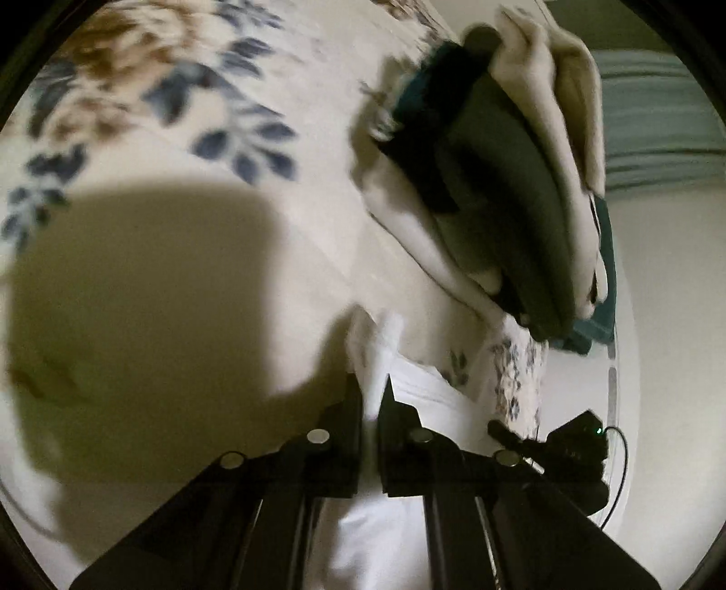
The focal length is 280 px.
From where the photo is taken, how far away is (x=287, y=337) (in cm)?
11.1

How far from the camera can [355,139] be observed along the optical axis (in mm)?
160

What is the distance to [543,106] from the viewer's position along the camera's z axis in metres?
0.09

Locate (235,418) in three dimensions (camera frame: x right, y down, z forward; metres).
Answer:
(-0.048, 0.040, 0.088)

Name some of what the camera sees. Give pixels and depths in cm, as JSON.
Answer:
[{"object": "small white garment", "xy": [422, 400], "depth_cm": 17.6}, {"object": "floral bedspread", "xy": [254, 136], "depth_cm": 10.2}]

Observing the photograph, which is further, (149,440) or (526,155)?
(526,155)

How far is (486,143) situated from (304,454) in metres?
0.15

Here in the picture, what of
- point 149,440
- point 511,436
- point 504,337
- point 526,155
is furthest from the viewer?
point 504,337

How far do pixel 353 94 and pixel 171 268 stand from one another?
18.2cm

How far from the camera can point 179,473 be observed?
66 millimetres

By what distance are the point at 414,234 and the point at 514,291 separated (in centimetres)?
11.3

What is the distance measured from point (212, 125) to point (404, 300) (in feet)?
0.50

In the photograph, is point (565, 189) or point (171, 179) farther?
point (565, 189)

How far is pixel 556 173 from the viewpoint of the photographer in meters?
0.12

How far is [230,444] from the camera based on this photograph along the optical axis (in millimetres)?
84

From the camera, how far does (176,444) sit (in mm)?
68

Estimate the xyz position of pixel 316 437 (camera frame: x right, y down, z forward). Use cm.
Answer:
(-1.5, 3.9, 7.7)

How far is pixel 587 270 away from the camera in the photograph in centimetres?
19.5
